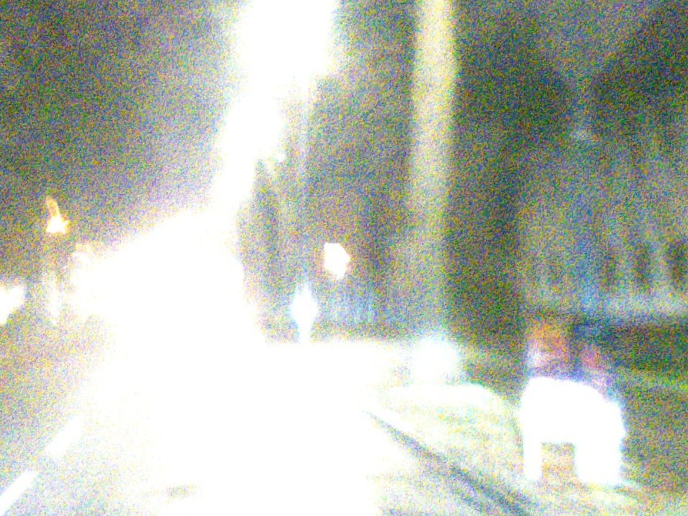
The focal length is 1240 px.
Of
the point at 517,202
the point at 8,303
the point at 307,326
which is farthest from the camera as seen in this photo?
the point at 517,202

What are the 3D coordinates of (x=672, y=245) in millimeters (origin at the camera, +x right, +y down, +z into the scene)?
(10581, -380, 41539)

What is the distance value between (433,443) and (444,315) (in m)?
3.72

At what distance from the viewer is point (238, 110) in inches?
1578

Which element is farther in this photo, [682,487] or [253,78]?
[253,78]

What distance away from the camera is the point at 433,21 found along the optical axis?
1519 centimetres

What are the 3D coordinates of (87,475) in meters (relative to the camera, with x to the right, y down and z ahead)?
(-2.03, 1.65, 9.73)

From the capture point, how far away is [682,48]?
136 ft

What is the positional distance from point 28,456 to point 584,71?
5680 millimetres

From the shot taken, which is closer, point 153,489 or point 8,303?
point 153,489

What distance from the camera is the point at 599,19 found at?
363 inches

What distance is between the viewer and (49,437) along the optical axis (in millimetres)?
12006

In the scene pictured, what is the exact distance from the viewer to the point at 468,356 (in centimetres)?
1532

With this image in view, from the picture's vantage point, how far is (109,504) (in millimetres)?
8574

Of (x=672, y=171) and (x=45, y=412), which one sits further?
(x=672, y=171)

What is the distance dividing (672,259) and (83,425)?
1231 inches

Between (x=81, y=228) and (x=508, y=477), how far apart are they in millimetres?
47868

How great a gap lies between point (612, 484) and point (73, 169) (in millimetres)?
48847

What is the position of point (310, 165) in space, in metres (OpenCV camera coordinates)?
(-1.11, -2.81, 39.78)

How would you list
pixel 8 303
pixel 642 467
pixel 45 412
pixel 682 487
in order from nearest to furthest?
pixel 682 487, pixel 642 467, pixel 45 412, pixel 8 303

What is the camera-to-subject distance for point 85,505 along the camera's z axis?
27.8 feet

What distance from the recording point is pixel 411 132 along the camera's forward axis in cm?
1541

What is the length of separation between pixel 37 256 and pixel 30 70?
8.16m
